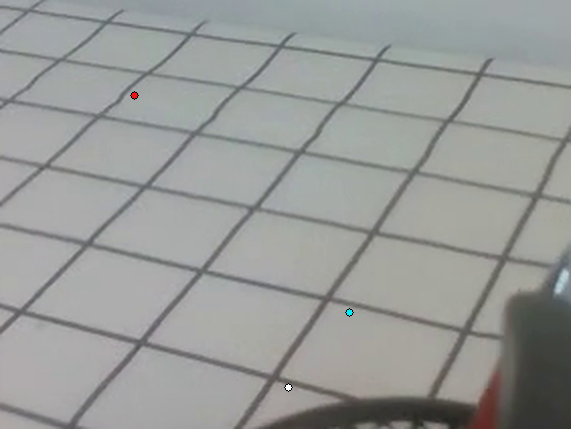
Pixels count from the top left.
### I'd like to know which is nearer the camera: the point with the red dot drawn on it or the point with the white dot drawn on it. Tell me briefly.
I'd say the point with the white dot drawn on it.

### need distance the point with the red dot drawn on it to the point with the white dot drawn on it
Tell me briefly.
8.6 in

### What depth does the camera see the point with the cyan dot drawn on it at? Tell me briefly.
Somewhere near 16.3 in.

